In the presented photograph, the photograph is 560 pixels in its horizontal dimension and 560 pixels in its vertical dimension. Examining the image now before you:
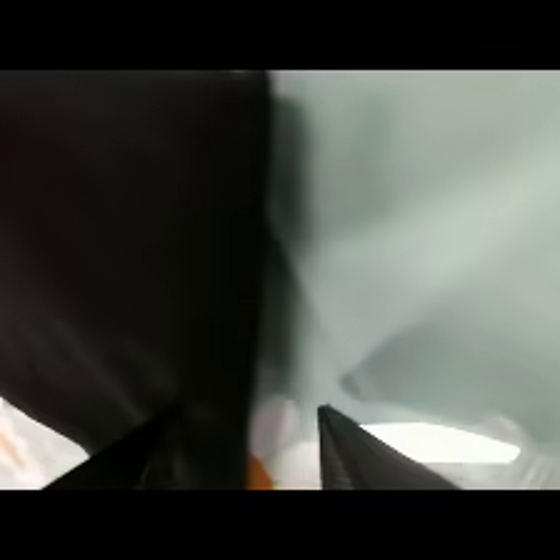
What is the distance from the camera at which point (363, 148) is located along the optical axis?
131 mm

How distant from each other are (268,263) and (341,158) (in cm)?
4.5

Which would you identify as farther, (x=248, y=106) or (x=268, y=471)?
(x=268, y=471)

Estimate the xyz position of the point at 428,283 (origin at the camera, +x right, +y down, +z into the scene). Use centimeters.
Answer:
(4.5, -0.7, 13.7)

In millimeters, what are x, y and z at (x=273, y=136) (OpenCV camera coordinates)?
(8, -45, 147)

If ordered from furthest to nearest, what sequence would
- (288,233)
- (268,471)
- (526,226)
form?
(268,471)
(288,233)
(526,226)

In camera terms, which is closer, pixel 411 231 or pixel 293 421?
pixel 411 231

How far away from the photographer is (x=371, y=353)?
0.533 ft

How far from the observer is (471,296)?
0.13m

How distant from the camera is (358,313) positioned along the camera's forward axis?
15.8 cm

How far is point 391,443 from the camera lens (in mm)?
176

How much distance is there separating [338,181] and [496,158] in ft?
0.13

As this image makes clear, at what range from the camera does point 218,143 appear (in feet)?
0.52

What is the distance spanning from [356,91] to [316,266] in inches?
1.94

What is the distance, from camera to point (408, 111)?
0.394 ft

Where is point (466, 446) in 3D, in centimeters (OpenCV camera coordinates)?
(6.0, 3.7, 15.6)

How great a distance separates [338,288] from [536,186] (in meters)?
0.06

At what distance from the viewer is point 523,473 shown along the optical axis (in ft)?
0.48

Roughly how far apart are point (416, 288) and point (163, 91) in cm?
8.8

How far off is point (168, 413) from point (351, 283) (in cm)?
7.3

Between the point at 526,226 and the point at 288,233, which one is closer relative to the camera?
the point at 526,226

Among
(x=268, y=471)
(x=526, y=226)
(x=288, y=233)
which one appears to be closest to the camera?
(x=526, y=226)

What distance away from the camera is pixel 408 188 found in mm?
129
